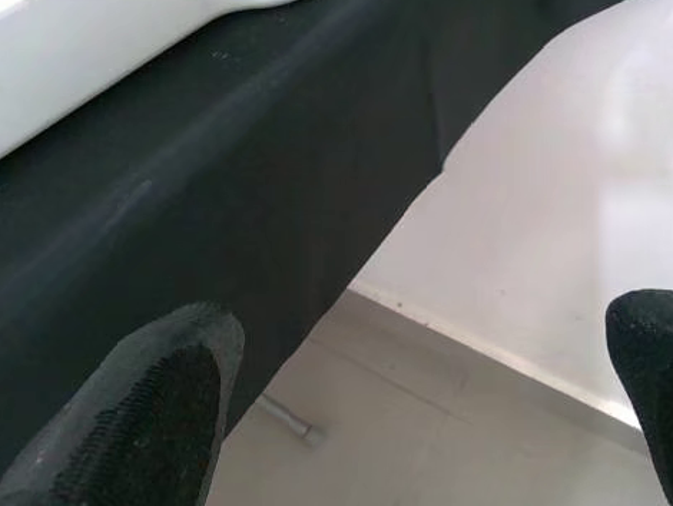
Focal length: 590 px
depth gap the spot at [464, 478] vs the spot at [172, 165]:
63.2 cm
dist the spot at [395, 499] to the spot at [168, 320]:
80.5 cm
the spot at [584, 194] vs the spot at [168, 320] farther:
the spot at [584, 194]
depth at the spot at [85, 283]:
16.7 cm
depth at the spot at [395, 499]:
81.5 cm
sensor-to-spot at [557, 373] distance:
82.8 cm
